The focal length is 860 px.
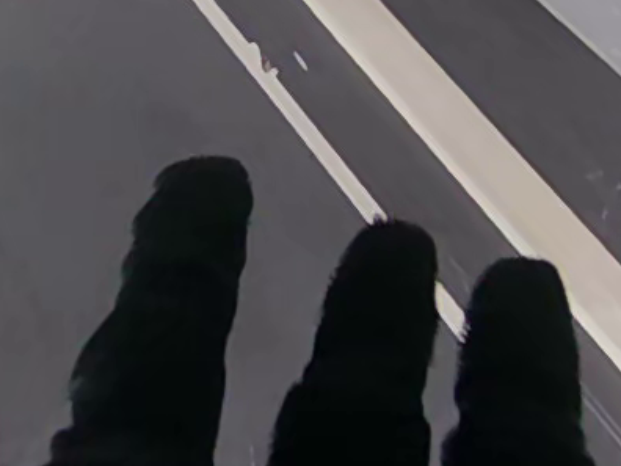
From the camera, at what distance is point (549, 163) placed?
511mm

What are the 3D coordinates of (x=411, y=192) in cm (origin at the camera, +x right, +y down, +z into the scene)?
(5.9, -2.6, 53.3)

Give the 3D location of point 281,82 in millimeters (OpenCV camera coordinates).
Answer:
(-20, -101, 563)

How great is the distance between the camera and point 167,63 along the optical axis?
1.915ft

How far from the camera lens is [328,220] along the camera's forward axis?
1.783 ft

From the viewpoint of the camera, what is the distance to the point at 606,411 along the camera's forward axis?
492 millimetres

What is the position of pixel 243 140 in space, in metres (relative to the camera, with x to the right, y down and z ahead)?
(-0.045, -0.062, 0.562)

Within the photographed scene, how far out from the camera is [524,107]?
0.516 metres

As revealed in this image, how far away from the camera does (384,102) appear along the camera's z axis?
0.541m

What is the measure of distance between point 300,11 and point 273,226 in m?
0.144

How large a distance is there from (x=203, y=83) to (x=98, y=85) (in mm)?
78

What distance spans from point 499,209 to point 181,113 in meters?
0.217

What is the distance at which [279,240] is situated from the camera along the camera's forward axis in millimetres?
550

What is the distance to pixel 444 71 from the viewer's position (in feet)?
1.740

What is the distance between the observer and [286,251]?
54.8 cm
